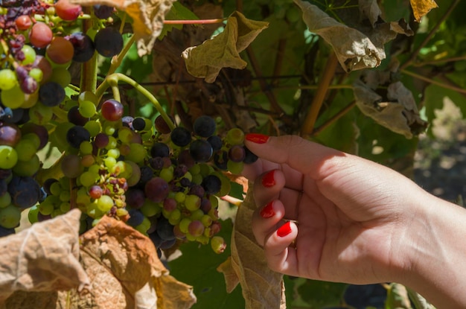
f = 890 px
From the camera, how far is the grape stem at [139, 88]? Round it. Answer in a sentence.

Seen from the camera, the grape stem at [139, 88] lies at a depth of 60cm.

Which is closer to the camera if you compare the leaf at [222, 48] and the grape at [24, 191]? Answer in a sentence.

Looking at the leaf at [222, 48] and the grape at [24, 191], what sits nearer the lens is the grape.

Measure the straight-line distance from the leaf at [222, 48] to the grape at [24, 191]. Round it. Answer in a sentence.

The actual distance between the leaf at [222, 48] and the grape at [24, 191] is close to 17cm.

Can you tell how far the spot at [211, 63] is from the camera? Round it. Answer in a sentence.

The photo places the spot at [211, 63] at a depth of 61cm.

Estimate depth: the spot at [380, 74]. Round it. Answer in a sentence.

Seen from the camera, the spot at [380, 74] lies at a depth of 81cm.

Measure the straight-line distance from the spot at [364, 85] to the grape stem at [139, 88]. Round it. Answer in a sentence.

The direct distance between the spot at [364, 85] and the grape stem at [139, 88] works out to 27cm.

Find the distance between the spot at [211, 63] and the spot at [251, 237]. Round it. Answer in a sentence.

The segment joining the spot at [211, 63] and the spot at [251, 237] has a length of 15cm.

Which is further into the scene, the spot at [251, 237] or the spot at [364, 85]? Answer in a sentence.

When the spot at [251, 237] and the spot at [364, 85] are compared by camera distance, the farther is the spot at [364, 85].

